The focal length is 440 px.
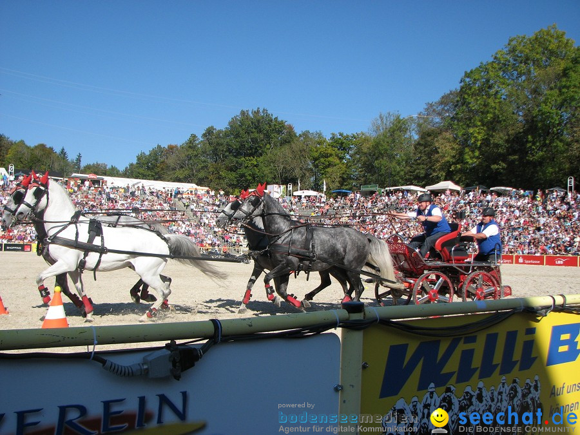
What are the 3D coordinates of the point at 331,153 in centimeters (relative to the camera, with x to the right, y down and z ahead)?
(575, -891, 6131)

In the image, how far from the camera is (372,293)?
12602 mm

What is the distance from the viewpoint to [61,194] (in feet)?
26.2

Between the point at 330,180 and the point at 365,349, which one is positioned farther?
the point at 330,180

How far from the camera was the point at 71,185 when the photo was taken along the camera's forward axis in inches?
1374

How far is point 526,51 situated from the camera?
3947cm

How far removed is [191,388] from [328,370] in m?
0.71

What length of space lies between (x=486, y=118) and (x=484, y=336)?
136ft

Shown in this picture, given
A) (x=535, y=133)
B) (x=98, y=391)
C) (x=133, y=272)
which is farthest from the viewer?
(x=535, y=133)

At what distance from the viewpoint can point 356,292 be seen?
8.82 metres

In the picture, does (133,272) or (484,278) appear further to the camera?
(133,272)

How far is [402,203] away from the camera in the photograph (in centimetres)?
3198

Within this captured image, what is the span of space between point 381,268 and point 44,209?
6251 mm

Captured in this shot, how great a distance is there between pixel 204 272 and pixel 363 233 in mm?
3324

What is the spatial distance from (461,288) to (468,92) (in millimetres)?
41207

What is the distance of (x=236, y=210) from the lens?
8.51m

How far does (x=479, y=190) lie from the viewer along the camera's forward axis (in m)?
31.0

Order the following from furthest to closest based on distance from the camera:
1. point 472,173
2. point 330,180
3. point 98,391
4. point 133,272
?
point 330,180
point 472,173
point 133,272
point 98,391

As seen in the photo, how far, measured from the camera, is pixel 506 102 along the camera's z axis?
3800 centimetres

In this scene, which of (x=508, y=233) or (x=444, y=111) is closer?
(x=508, y=233)

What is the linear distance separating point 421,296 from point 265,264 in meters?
3.01

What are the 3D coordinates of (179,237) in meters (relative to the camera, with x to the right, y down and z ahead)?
(-2.21, 0.40, 8.85)

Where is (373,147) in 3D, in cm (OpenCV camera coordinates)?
(1080, -909, 5738)
